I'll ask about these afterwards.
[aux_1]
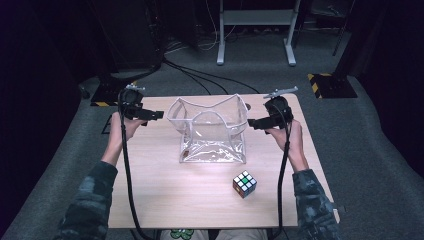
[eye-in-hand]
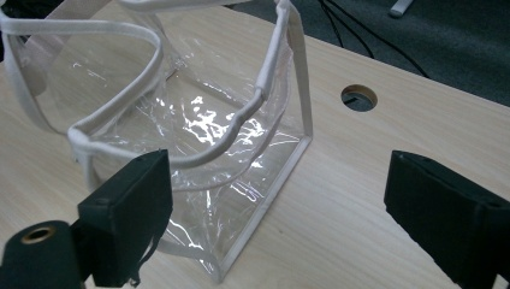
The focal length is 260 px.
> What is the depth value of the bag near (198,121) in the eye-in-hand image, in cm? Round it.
36 cm
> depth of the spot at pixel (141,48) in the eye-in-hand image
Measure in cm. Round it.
45 cm
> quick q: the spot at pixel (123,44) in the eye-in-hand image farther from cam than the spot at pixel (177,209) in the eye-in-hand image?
Yes
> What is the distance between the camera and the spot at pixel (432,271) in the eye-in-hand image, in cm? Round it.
26 cm
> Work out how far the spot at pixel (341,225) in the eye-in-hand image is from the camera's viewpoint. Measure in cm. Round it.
28 cm
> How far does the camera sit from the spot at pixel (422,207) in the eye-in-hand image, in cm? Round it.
8 cm
